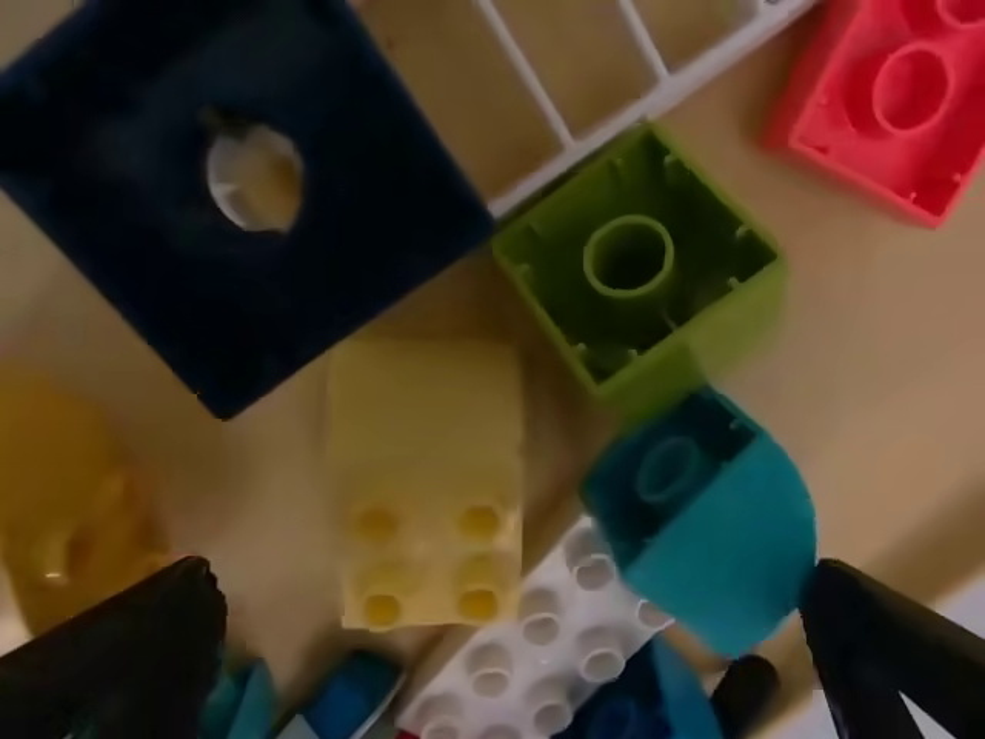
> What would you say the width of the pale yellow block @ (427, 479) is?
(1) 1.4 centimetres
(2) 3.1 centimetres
2
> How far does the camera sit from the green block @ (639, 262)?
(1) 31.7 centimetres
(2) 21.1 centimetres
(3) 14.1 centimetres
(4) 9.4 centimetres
4
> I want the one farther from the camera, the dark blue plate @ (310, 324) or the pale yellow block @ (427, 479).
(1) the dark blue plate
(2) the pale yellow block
2
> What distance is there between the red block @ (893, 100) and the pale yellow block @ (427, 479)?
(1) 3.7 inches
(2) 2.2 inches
1
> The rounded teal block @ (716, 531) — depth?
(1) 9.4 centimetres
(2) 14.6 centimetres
1
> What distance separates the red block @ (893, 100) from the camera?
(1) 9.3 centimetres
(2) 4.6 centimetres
1
